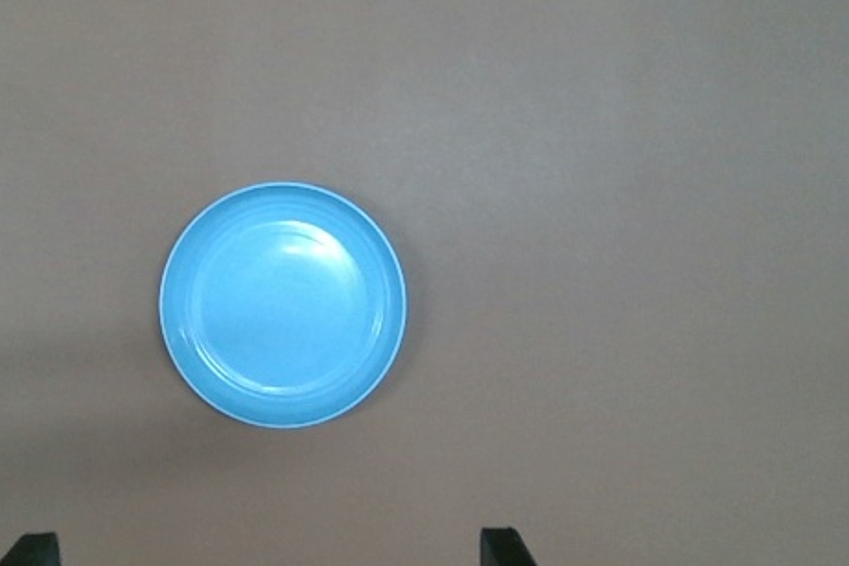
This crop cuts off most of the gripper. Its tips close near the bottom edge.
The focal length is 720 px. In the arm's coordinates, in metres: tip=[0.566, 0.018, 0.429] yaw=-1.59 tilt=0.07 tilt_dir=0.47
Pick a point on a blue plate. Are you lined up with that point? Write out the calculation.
Blue plate: pixel (282, 284)
Going straight down, the gripper lands at: (319, 322)
Gap right in the picture ≈ -0.030 m
Gap up in the picture ≈ 0.031 m
Picture right, in the arm's axes = (cos(yaw), sin(yaw)) = (cos(-1.59), sin(-1.59)) = (-0.019, -1.000)
Picture up, in the arm's axes = (-sin(yaw), cos(yaw)) = (1.000, -0.019)
Move = gap right · picture right + gap up · picture up = -0.030 · (-0.019, -1.000) + 0.031 · (1.000, -0.019) = (0.032, 0.029) m
New position = tip + move = (0.566, 0.018) + (0.032, 0.029) = (0.598, 0.047) m
Distance to move = √(0.032² + 0.029²) = 0.043 m
Lined up (within 0.02 m)? 0.043 ≥ 0.02, so no
